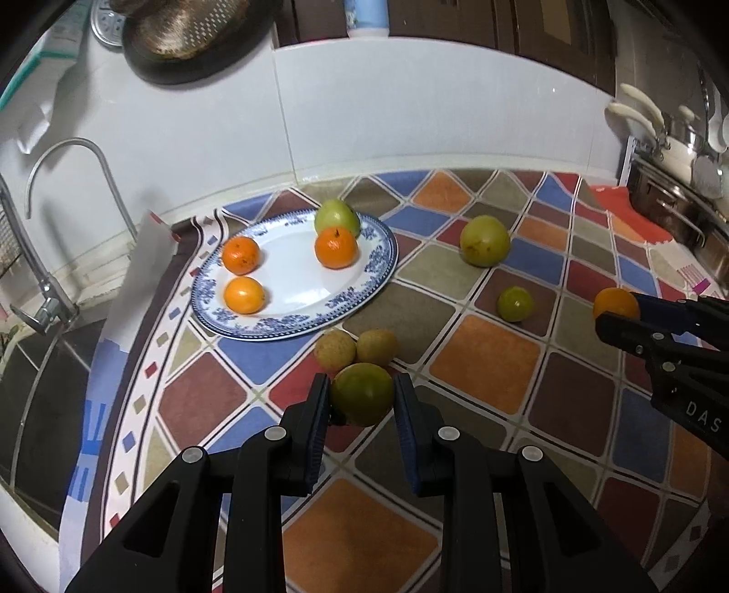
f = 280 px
How much more remote from the camera is the spot at <200, 345> than the spot at <362, 496>? [centimetres]
9.1 centimeters.
The spot at <281, 115> or the spot at <426, 177>: which one is nearer the camera?
The spot at <281, 115>.
Tell me the distance from the camera to the spot at <255, 222>. [centimetres]
36.0 centimeters.
